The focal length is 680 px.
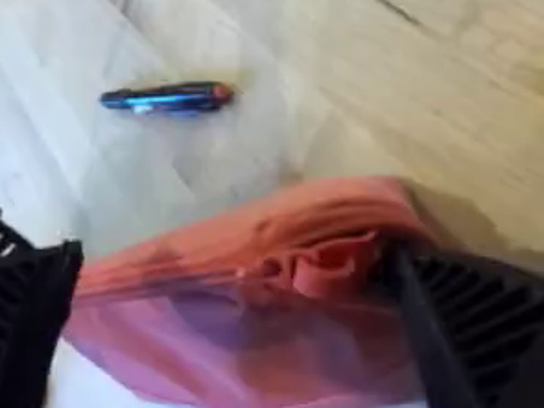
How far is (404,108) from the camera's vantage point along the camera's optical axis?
253 millimetres

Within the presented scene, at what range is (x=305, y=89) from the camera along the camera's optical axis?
0.968 feet

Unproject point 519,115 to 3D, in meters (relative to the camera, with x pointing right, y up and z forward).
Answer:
(0.078, 0.028, 0.218)

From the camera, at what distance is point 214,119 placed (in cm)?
34.8

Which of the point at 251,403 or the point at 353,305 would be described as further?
the point at 251,403

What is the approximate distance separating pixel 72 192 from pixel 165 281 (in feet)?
0.963

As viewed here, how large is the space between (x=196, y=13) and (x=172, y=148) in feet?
0.248

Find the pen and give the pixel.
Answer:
(165, 98)

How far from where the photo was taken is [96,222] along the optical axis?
45.9 cm

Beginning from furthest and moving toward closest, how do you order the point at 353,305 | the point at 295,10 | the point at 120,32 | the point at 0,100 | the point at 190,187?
the point at 0,100, the point at 120,32, the point at 190,187, the point at 295,10, the point at 353,305

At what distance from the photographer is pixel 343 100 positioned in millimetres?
277

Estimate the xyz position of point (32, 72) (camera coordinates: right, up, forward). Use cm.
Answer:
(-20.4, 11.2, 56.1)

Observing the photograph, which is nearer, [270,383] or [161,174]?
[270,383]

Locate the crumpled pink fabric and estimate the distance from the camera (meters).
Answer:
(257,288), 0.204 meters

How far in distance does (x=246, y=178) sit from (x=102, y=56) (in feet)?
0.608

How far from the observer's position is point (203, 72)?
35.8cm

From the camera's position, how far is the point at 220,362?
23.9 cm

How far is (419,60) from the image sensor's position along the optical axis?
0.815 feet

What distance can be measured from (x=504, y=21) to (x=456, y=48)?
19mm
